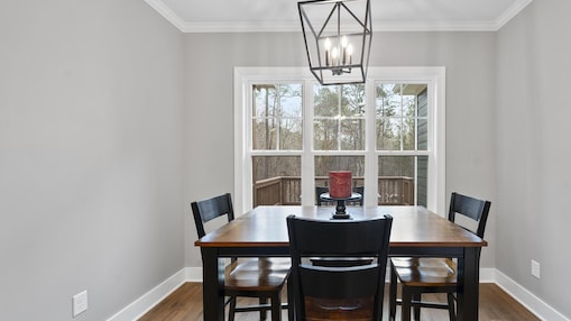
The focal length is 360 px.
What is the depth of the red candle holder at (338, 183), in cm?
209.6
